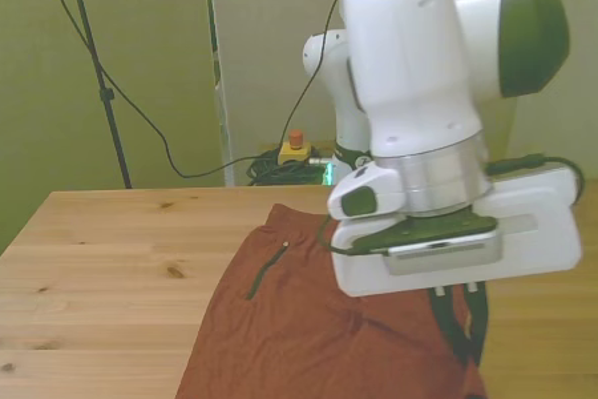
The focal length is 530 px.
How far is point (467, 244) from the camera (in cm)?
42.8
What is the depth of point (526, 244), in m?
0.415
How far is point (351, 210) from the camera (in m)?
0.430
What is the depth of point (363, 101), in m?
0.405
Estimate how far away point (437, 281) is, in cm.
44.7
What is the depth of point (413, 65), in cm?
36.6
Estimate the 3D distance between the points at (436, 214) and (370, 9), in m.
0.161
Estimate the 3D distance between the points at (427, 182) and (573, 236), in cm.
12.2
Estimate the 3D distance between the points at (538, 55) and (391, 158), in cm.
14.7
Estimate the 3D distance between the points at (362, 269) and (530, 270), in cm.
13.6
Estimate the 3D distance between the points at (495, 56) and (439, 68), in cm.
9.2
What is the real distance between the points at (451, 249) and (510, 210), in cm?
5.5
